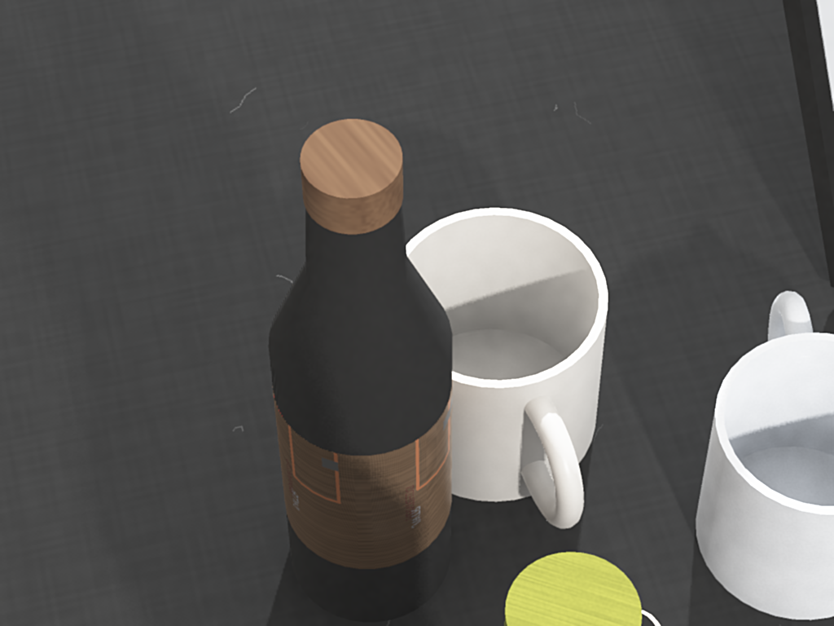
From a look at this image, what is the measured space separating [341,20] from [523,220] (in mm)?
202

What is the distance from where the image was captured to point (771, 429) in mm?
864

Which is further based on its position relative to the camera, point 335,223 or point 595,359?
point 595,359

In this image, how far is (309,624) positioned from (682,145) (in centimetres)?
27.3

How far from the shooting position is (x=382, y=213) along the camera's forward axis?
66.9cm

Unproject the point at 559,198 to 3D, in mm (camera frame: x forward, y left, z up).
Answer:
(952, -59, 48)

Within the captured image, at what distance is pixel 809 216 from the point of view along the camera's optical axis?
945mm

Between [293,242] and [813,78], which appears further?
[293,242]

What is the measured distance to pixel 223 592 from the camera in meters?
0.84

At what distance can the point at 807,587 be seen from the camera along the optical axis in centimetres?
81.7

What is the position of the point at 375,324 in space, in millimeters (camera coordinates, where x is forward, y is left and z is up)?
(706, 13, -4)

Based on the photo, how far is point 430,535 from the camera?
0.81m

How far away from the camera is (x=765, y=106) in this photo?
0.98 m

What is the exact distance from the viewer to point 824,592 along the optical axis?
0.82 metres

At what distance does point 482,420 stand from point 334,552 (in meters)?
0.07

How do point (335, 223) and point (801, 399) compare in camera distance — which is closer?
point (335, 223)

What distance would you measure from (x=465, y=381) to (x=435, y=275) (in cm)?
7.4
